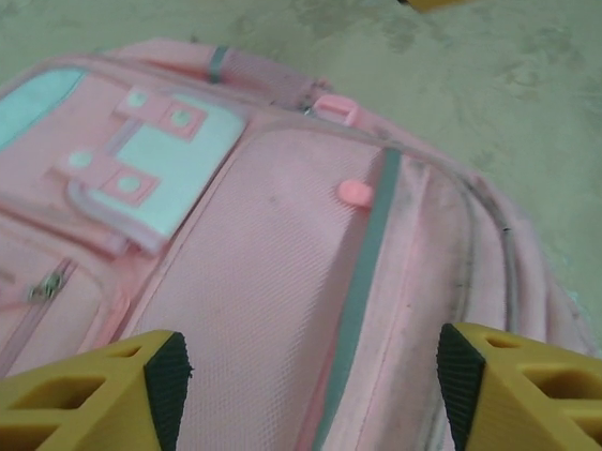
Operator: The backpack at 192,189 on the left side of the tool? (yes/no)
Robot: yes
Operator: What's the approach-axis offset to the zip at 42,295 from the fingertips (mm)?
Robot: approximately 91 mm
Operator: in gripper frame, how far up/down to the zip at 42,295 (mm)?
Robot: 62 mm down
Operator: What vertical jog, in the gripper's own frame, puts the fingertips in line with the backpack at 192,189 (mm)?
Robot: 28 mm down
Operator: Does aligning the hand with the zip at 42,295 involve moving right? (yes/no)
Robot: no
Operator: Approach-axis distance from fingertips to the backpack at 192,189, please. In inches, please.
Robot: approximately 5.5 in
